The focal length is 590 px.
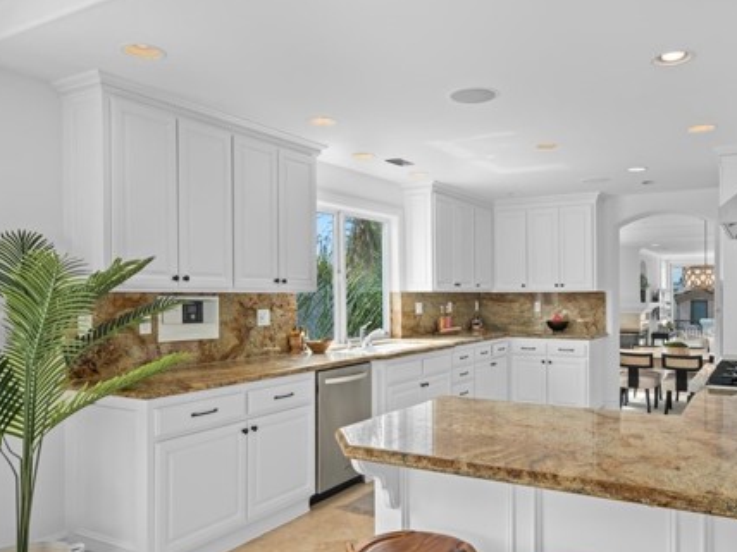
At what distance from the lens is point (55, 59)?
287 centimetres

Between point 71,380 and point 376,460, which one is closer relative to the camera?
point 376,460

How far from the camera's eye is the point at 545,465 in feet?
4.77

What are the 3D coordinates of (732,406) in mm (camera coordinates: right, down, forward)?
(1473, 529, 2244)

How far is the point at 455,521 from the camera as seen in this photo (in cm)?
190

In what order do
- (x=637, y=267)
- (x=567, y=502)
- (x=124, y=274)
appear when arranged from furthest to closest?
(x=637, y=267)
(x=124, y=274)
(x=567, y=502)

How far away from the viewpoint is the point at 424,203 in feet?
18.8

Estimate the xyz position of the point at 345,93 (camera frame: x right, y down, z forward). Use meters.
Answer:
(-0.11, -0.96, 3.19)

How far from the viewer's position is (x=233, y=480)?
3.15 m

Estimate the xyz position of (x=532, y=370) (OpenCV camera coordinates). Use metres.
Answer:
(1.73, 0.99, 6.03)

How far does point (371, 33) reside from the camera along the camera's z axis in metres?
2.46

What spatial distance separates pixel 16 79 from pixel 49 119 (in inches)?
8.3

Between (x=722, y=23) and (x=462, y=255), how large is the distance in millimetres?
3977

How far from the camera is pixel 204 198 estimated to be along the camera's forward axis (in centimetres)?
350

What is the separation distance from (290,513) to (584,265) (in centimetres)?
401

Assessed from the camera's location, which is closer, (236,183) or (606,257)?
(236,183)

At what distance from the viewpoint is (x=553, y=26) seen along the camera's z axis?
7.63ft

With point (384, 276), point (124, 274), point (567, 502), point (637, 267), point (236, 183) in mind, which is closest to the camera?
point (567, 502)

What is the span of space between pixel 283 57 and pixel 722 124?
106 inches

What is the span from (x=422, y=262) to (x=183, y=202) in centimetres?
280

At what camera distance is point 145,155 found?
3.22 m

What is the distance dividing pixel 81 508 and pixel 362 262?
3075mm

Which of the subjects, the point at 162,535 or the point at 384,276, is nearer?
the point at 162,535
